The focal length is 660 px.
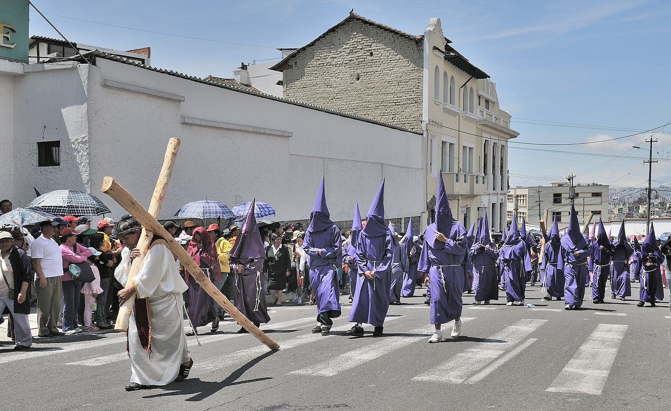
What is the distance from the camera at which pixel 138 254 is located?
6762 millimetres

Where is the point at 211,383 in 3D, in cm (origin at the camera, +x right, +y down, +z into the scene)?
(-131, 188, 696)

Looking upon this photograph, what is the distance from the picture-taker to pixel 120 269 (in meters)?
7.47

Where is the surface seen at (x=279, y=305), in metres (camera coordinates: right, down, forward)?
(-1.35, 2.40, 15.88)

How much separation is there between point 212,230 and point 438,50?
25655 mm

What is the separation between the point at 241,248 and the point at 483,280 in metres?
7.44

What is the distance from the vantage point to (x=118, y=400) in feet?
20.6

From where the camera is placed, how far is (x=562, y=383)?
6980mm

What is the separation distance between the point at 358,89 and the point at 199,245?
25392 millimetres

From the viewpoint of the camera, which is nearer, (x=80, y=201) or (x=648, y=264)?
(x=80, y=201)

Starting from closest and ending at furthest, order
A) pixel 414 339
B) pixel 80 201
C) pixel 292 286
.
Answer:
pixel 414 339 < pixel 80 201 < pixel 292 286

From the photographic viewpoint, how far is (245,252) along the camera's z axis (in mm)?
11055

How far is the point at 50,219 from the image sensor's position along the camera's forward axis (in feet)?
37.5

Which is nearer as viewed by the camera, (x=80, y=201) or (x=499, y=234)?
(x=80, y=201)

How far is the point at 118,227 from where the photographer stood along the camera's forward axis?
702 centimetres

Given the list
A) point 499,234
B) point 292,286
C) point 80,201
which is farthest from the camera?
point 499,234

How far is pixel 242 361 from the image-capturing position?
321 inches

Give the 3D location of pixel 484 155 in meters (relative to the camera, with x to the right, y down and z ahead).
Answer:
(9.92, -3.34, 43.91)

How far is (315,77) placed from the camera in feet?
117

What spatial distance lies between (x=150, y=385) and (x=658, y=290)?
47.7 feet

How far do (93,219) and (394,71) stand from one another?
2249cm

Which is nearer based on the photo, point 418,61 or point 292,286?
point 292,286

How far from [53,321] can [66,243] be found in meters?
1.29
